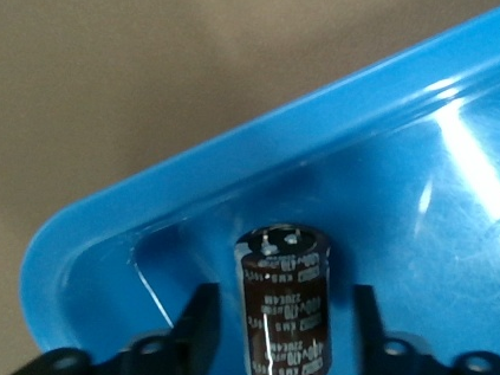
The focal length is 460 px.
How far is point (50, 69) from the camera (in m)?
0.150
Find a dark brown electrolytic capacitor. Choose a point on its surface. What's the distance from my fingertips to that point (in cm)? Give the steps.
Where the fingertips would meet: pixel (284, 325), depth ≈ 16.4 cm
Dark brown electrolytic capacitor: pixel (281, 317), depth ≈ 13.5 cm
Forward = object depth − fingertip depth = 13.5 − 16.4 = -2.9 cm
Right of the fingertips ≈ 0.1 cm
Down from the fingertips ≈ -1.3 cm
Distance = √(forward² + right² + down²) = √((-2.9)² + 0.1² + (-1.3)²) = 3.2 cm
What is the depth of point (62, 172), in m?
0.159
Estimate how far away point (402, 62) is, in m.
0.113
